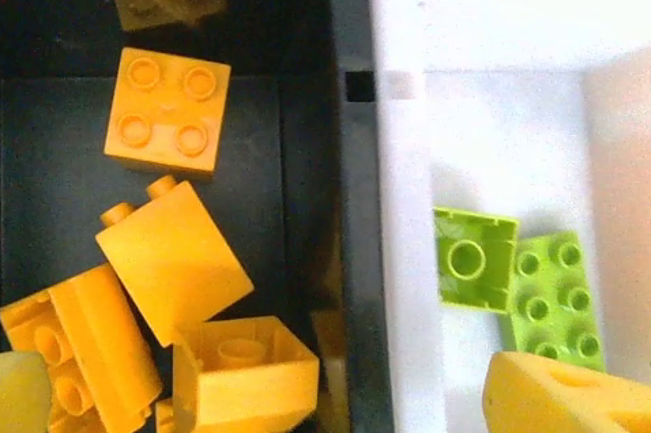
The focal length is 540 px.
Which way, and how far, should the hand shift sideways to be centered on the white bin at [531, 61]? 9.6 cm right.
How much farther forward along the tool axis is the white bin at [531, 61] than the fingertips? Approx. 12.4 cm.
